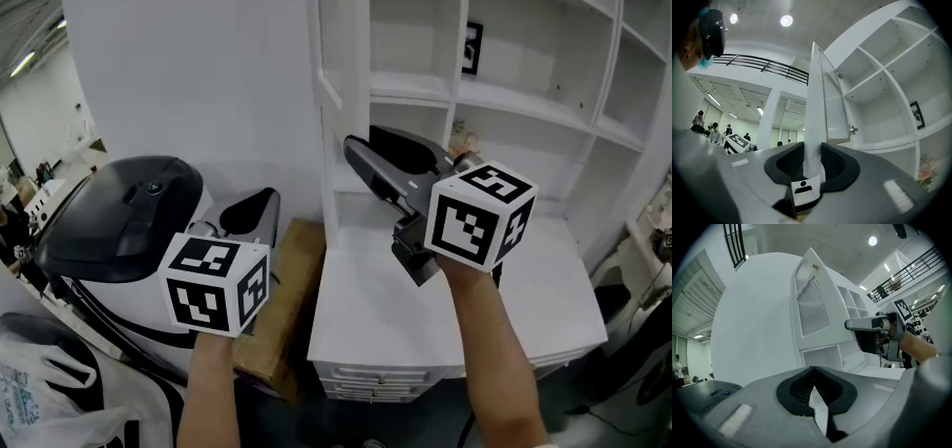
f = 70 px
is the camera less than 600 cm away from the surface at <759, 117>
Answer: yes
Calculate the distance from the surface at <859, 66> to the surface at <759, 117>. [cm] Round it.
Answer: That's roughly 512 cm.
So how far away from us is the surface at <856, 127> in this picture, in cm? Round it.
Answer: I'd estimate 35 cm.
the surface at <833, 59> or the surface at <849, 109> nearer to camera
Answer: The surface at <849, 109>, by the look of it.
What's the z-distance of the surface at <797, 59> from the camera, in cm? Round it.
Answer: The surface at <797, 59> sits about 285 cm away.
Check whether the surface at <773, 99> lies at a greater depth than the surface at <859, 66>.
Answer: yes
